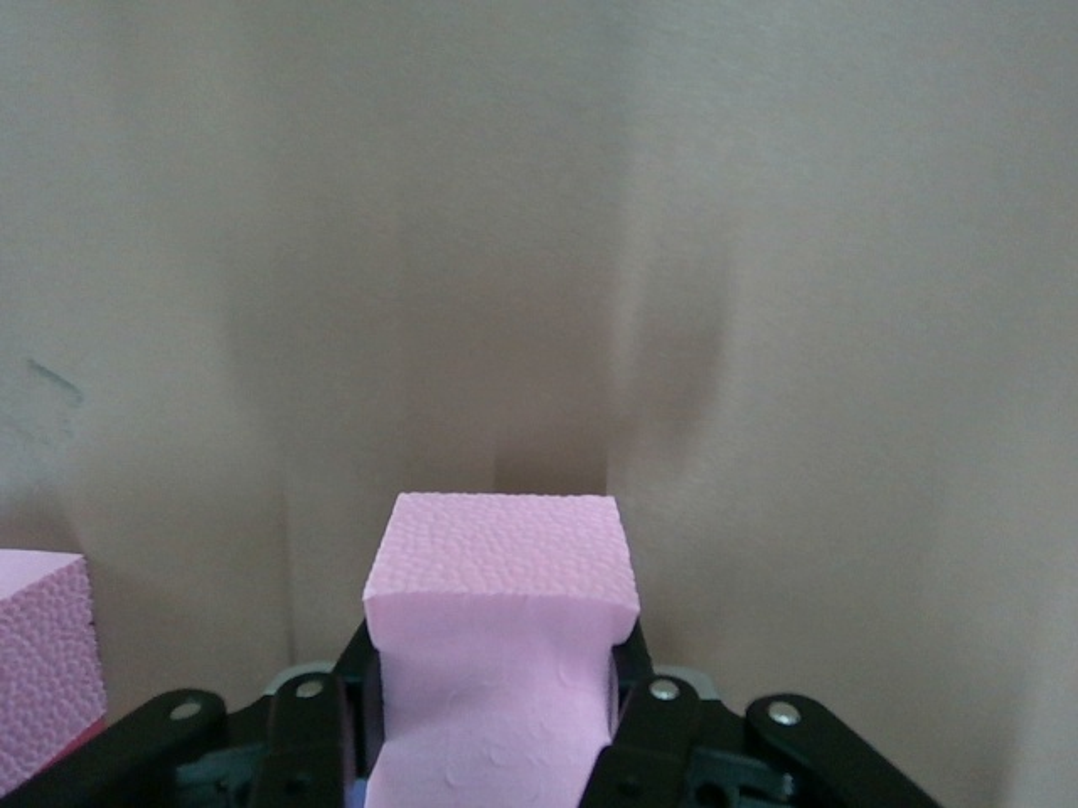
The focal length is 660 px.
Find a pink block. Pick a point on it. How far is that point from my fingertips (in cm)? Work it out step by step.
Where the fingertips would meet: pixel (503, 657), depth ≈ 16.4 cm
Pink block: pixel (499, 598), depth ≈ 12.9 cm
Ahead = object depth - fingertip depth = 12.9 - 16.4 = -3.5 cm
Right of the fingertips ≈ 0.1 cm
Down from the fingertips ≈ -2.5 cm
Total distance = √(ahead² + right² + down²) = √((-3.5)² + 0.1² + (-2.5)²) = 4.3 cm
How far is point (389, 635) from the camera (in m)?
0.131
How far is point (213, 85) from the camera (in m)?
0.181
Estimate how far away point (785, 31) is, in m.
0.168
